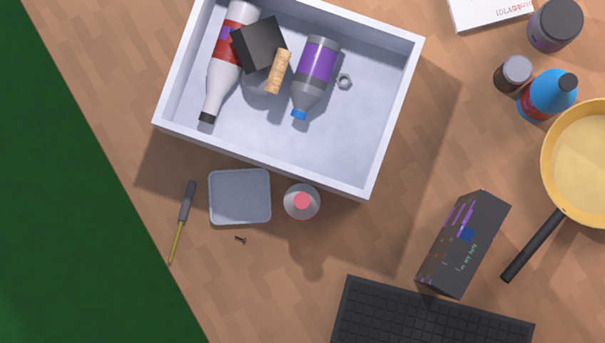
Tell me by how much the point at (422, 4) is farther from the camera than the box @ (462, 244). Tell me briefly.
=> Depth difference is 0.34m.
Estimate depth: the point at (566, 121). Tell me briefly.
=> The camera is 2.42m from the point at (566, 121).
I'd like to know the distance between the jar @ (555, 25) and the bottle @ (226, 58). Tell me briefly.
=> That's roughly 0.59m.
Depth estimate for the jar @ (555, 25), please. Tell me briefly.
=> The depth is 2.32m.
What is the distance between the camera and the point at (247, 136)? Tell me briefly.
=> It's about 2.44m away.
